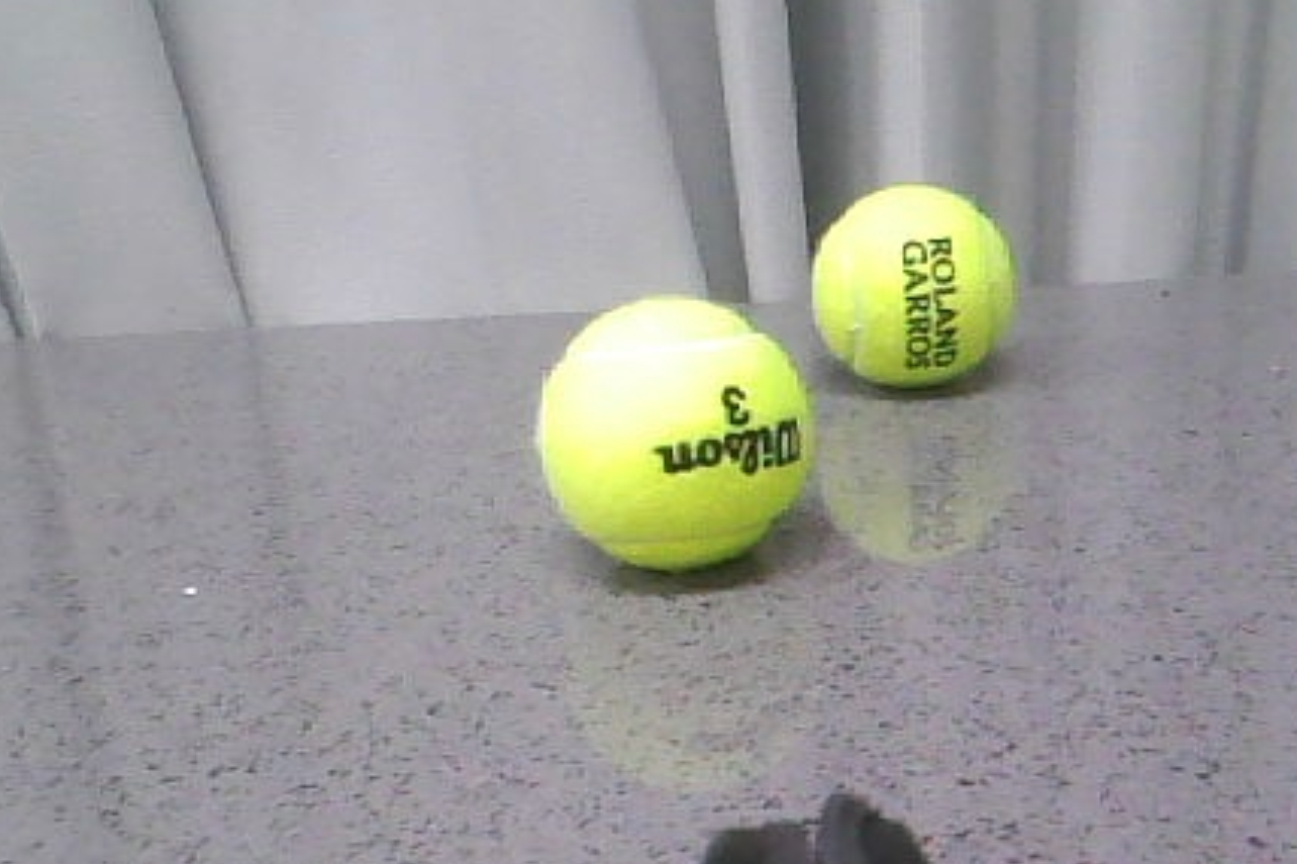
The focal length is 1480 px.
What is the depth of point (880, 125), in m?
0.631
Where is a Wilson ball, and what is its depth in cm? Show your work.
Pixel: (674, 413)
Edge pixels: (584, 536), (759, 331)
Size in the image = √((759 − 584)² + (536 − 331)²) = 270 px
Real size ≈ 6.6 cm
Distance = focal length × real size ÷ size in the image = 1480 × 6.6 ÷ 270 = 36.2 cm
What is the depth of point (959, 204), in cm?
49.2
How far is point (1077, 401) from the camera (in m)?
0.495
